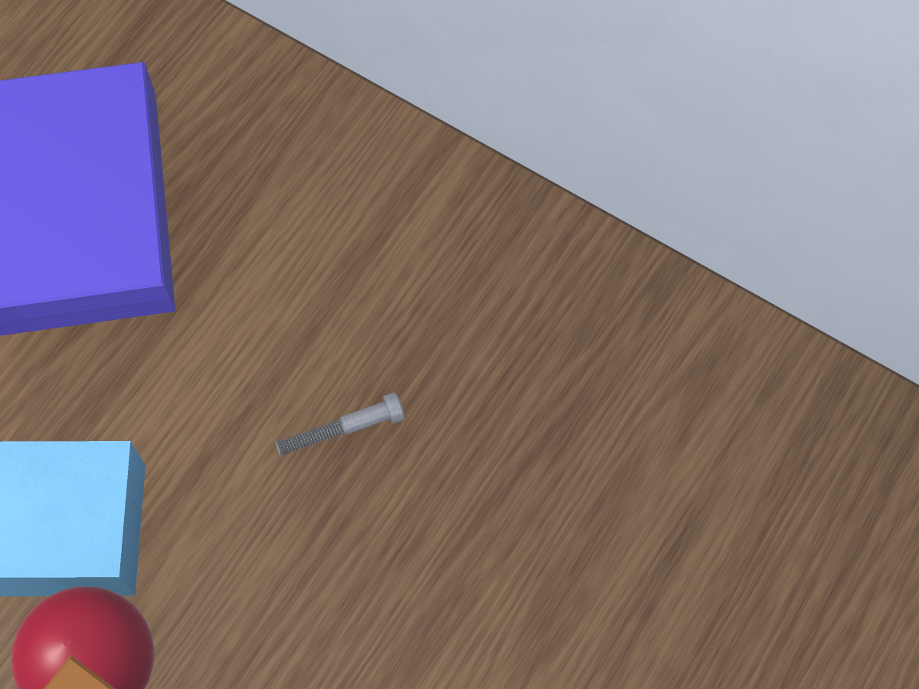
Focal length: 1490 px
In camera coordinates, the bolt located at (346, 424) has a depth of 46.9 cm.
The ball located at (86, 637) appears at a camera distance of 41.1 cm.
The spot at pixel (135, 573) has a depth from the camera of 45.6 cm.
Depth-wise, of the spot at pixel (776, 390) and the spot at pixel (47, 651), the nearer is the spot at pixel (47, 651).
